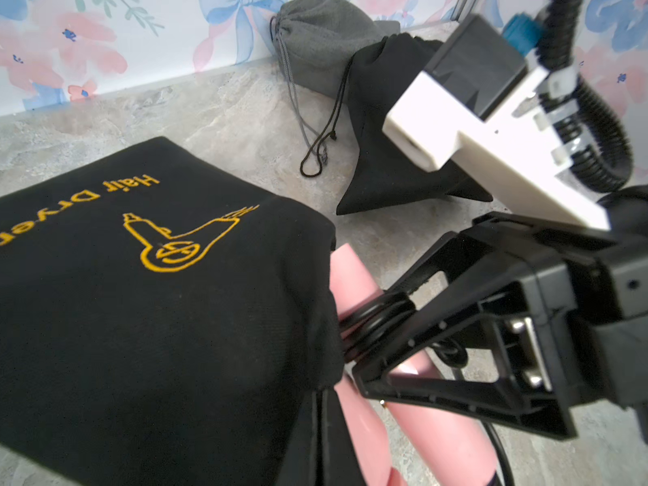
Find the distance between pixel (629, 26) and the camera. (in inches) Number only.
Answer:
17.8
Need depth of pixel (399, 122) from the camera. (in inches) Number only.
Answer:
4.5
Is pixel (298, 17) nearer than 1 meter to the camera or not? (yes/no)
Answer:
Yes
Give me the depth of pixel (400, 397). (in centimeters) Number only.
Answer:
12.3
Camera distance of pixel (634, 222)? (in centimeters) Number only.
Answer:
10.3
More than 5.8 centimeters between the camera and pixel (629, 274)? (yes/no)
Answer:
Yes
